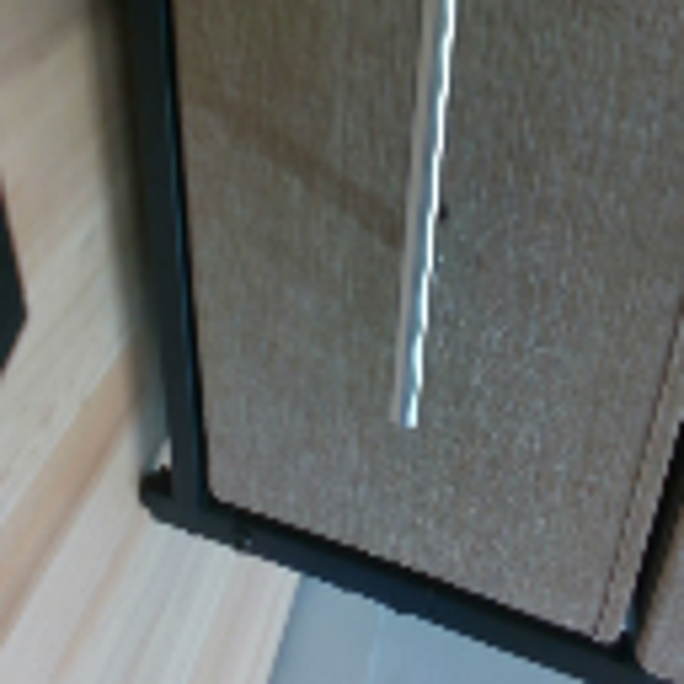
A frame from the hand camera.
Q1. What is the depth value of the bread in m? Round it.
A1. No bread in this image

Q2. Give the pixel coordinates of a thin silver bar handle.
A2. [424, 216]

